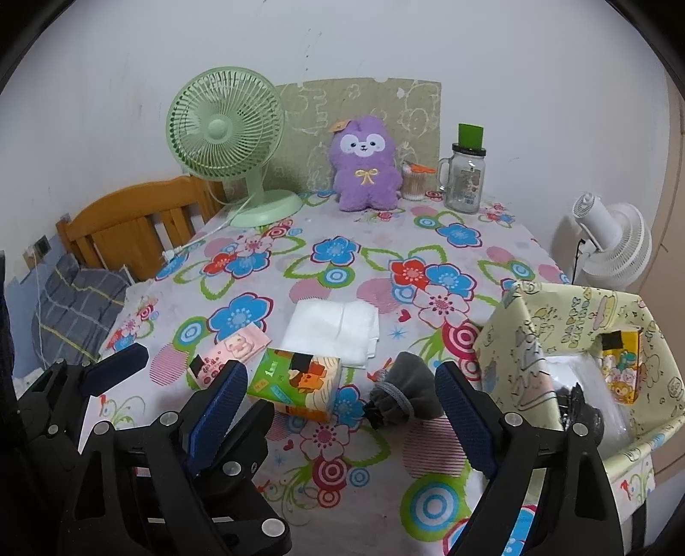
the green tissue pack located at 295,380 camera depth (meters)	0.205
camera range to the purple plush toy located at 364,167 (meters)	0.467
est. distance the white folded cloth located at 334,329 to the green tissue pack located at 295,380 (meters)	0.066
Distance (the table located at 505,252, the grey pouch located at 402,393) (meters)	0.331
camera-to-white folded cloth located at 334,329 distance (meters)	0.250
camera-nearest of the table located at 505,252 and the yellow-green patterned box located at 531,338	yellow-green patterned box
more distant of the grey pouch located at 402,393 / the spot at 266,286	spot at 266,286
range offset the spot at 425,127 behind the spot at 160,379 (meters)	0.268
